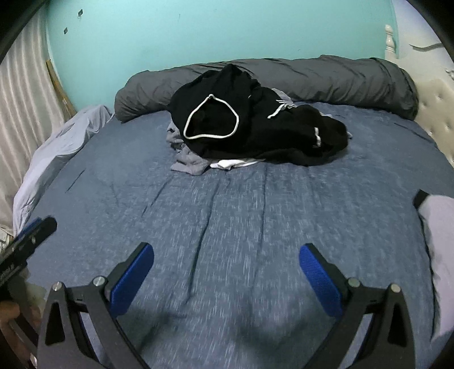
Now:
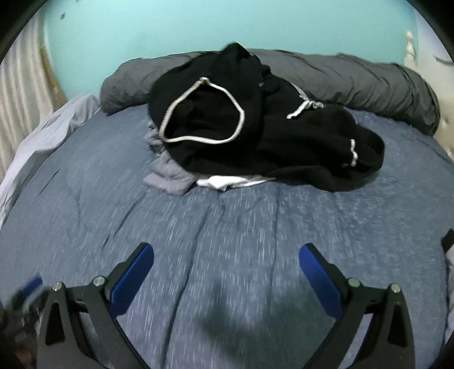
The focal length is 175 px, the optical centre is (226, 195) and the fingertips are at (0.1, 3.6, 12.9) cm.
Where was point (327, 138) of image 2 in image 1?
[297, 128]
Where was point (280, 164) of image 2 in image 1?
[266, 149]
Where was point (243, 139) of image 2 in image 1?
[239, 134]
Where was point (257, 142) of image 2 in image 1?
[248, 135]
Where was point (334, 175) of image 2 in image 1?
[307, 154]
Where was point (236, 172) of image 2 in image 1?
[236, 157]
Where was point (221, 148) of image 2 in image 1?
[225, 141]
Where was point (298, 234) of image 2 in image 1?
[279, 192]
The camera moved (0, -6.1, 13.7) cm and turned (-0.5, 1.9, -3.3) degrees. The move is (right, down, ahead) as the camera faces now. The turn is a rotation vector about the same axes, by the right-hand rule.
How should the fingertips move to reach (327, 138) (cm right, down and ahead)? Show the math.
Match in image 1: (297, 128)
Lens distortion: too large to triangulate
Depth by eye ~ 24.5 cm
Right of the camera ~ 16.8 cm
Down from the camera ~ -9.4 cm
Offset = (right, down, depth) - fingertips = (16.8, -9.4, 24.5) - (0.1, 3.6, 12.9) = (16.7, -13.0, 11.6) cm
Between the fingers? no
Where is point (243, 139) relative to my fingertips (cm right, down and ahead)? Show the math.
Match in image 1: (239, 134)
Lens distortion: small
With the camera's turn undone = (239, 134) rotated by (0.5, -1.9, 3.3) degrees = (237, 133)
Shift in x = 237 - 243 = -6 px, too small to triangulate
Depth by eye ~ 25.5 cm
Right of the camera ~ 2.6 cm
Down from the camera ~ -8.4 cm
Offset = (right, down, depth) - fingertips = (2.6, -8.4, 25.5) - (0.1, 3.6, 12.9) = (2.5, -12.0, 12.6) cm
Between the fingers? no
